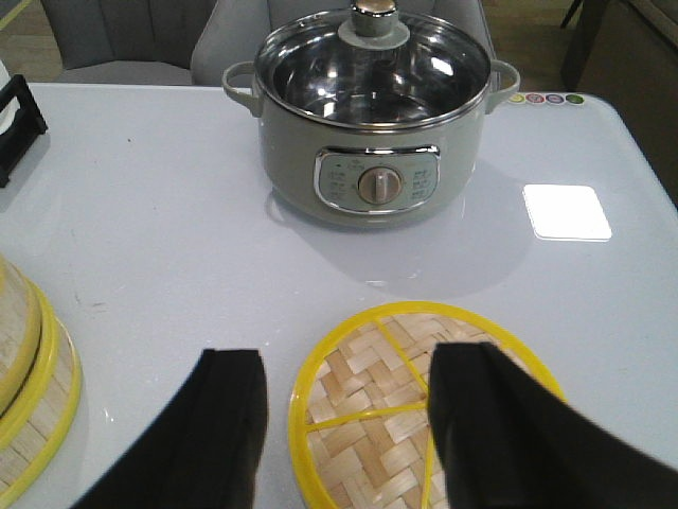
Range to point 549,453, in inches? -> 2.8 in
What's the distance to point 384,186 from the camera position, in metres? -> 0.487 m
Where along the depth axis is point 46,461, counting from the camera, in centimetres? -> 38.9 cm
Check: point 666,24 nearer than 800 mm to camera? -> No
